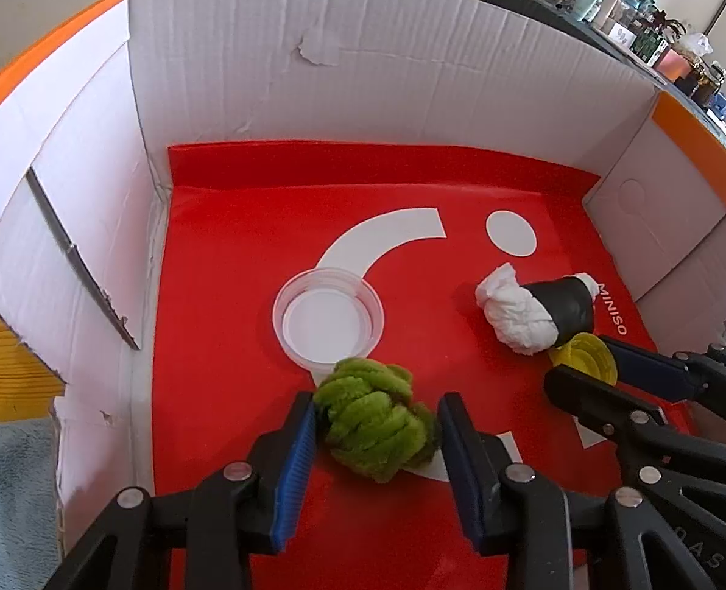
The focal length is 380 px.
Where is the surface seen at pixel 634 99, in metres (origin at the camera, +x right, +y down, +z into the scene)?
(0.157, -0.117, 0.154)

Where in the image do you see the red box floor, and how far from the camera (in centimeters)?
(256,227), 16.5 centimeters

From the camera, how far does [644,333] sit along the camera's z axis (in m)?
0.176

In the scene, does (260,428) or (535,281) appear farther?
(535,281)

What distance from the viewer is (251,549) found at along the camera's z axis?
63 mm

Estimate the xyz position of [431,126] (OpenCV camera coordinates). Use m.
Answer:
(0.033, -0.084, 0.171)

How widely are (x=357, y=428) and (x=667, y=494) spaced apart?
0.303ft

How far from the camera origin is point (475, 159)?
0.191 meters

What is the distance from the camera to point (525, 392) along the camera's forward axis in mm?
146

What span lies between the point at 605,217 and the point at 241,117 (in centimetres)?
22.8

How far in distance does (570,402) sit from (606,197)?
0.520 feet

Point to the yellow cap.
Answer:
(585, 355)

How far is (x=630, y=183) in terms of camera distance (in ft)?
0.617

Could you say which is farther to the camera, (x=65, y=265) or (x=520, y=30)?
(x=520, y=30)

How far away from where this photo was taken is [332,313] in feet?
0.488

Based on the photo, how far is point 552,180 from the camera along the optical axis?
0.687ft

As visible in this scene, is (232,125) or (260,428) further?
(232,125)

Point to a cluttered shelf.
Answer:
(652,38)

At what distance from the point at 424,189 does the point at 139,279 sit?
0.492ft

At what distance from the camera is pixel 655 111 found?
0.509 ft

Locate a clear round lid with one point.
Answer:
(326,318)
